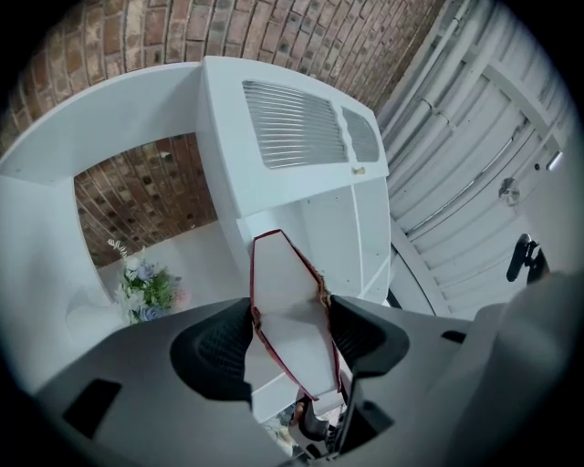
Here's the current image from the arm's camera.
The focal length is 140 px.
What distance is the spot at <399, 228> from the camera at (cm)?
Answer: approx. 147.8 centimeters
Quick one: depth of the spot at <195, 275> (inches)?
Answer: approx. 28.8 inches
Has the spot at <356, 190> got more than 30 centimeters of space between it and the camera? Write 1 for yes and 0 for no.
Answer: 1
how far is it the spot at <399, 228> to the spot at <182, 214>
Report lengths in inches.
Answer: approx. 84.4 inches
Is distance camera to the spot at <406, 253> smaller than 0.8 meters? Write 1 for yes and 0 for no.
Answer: 0
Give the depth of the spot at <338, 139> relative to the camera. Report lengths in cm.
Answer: approx. 32.8 centimeters
